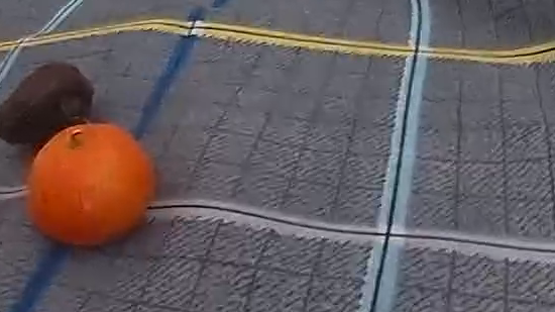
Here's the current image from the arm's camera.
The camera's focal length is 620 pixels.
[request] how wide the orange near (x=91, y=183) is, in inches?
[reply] 1.6
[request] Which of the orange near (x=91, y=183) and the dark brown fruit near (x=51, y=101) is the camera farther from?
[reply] dark brown fruit
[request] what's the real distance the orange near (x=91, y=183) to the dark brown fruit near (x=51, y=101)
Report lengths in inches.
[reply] 2.3
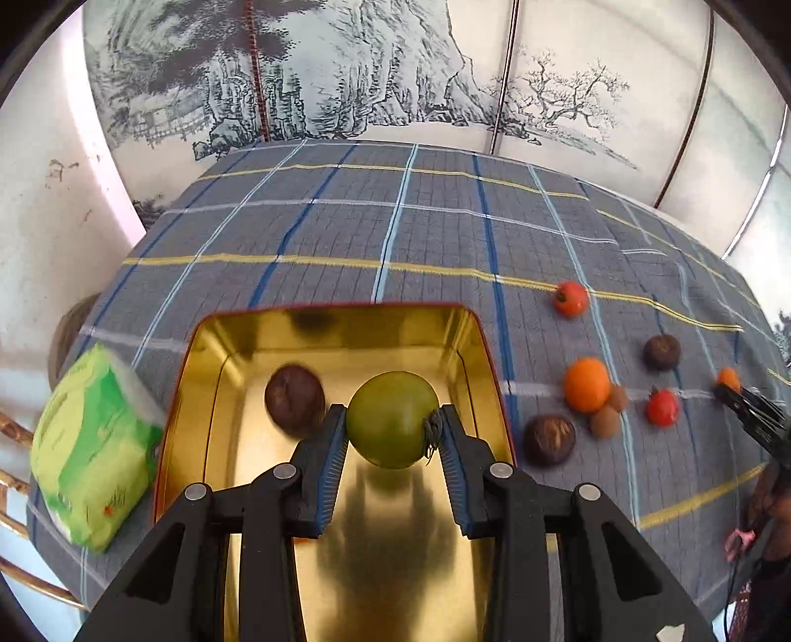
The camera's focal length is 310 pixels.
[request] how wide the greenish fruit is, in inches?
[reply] 1.1
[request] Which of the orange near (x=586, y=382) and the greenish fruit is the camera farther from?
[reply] orange
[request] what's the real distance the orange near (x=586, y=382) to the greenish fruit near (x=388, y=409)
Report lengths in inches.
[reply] 5.9
